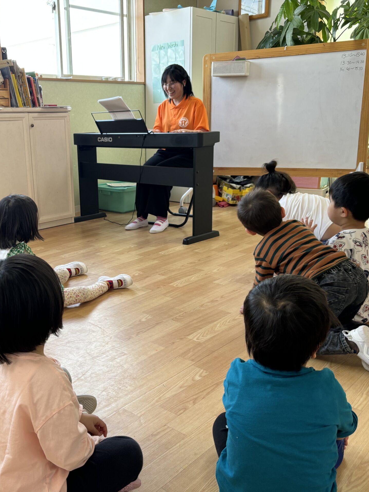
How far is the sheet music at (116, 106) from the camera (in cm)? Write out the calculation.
Edge pixels: (98, 100), (135, 118)
Physical size ≈ 30.6 cm
Size in pixels = √((135 − 98)² + (118 − 100)²) = 41 px
Focal length ≈ 490 px
Distance from the camera = focal length × physical size / size in pixels = 490 × 30.6 / 41 = 365.7 cm
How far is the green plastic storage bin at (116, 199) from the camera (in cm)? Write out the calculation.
Edge pixels: (98, 197), (135, 197)
Physical size ≈ 34.7 cm
Size in pixels = 135 − 98 = 37 px
Distance from the camera = focal length × physical size / size in pixels = 490 × 34.7 / 37 = 459.5 cm
